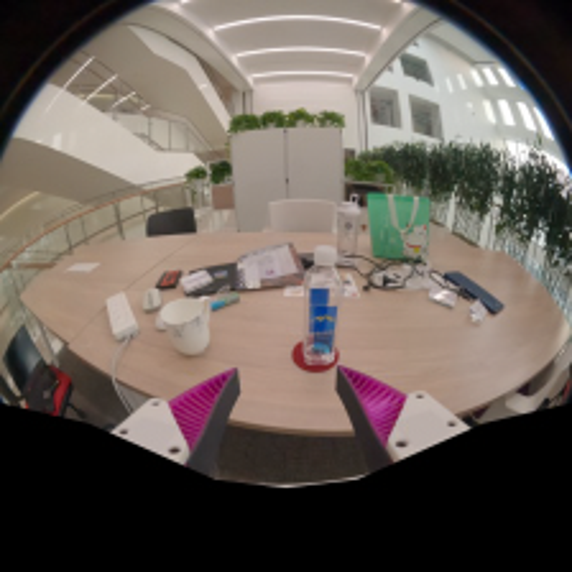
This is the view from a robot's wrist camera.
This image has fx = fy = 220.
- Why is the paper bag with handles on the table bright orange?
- It's actually green, not orange.
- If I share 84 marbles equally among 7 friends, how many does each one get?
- Each friend gets 12 marbles.
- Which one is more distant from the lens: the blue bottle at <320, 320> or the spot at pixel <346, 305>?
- The spot at pixel <346, 305>
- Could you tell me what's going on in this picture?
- A gripper with two fingers reaches toward a wooden table holding a bottle, a mug, a bag, cables and papers, inside a bright building with plants.
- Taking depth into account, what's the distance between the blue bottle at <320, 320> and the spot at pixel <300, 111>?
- Around 126.6 in
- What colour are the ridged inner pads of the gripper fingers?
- They are magenta.
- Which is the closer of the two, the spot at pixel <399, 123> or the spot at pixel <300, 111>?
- The spot at pixel <300, 111>
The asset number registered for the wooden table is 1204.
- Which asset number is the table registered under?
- The table is registered under asset number 1204.
